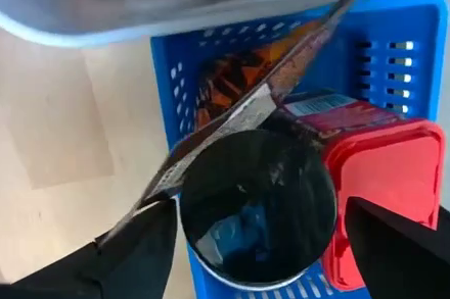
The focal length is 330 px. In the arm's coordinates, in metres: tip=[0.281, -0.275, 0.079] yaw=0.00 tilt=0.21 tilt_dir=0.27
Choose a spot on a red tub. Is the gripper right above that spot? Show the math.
Red tub: pixel (388, 182)
Going straight down, the gripper lands at: (269, 214)
Error right in the image ≈ 0.044 m
Error up in the image ≈ 0.007 m
Image right, in the arm's axes = (cos(yaw), sin(yaw)) = (cos(0.00), sin(0.00)) = (1.000, 0.000)
Image up, in the arm's axes = (-sin(yaw), cos(yaw)) = (0.000, 1.000)
Move = error right · image right + error up · image up = 0.044 · (1.000, 0.000) + 0.007 · (0.000, 1.000) = (0.044, 0.007) m
New position = tip + move = (0.281, -0.275) + (0.044, 0.007) = (0.325, -0.268) m
Distance to move = √(0.044² + 0.007²) = 0.045 m
Lined up (within 0.02 m)? 0.045 ≥ 0.02, so no
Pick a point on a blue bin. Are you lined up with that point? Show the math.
Blue bin: pixel (403, 39)
Going straight down, the gripper lands at: (269, 214)
Error right in the image ≈ 0.073 m
Error up in the image ≈ 0.057 m
Image right, in the arm's axes = (cos(yaw), sin(yaw)) = (cos(0.00), sin(0.00)) = (1.000, 0.000)
Image up, in the arm's axes = (-sin(yaw), cos(yaw)) = (0.000, 1.000)
Move = error right · image right + error up · image up = 0.073 · (1.000, 0.000) + 0.057 · (0.000, 1.000) = (0.073, 0.057) m
New position = tip + move = (0.281, -0.275) + (0.073, 0.057) = (0.354, -0.218) m
Distance to move = √(0.073² + 0.057²) = 0.093 m
Lined up (within 0.02 m)? 0.093 ≥ 0.02, so no
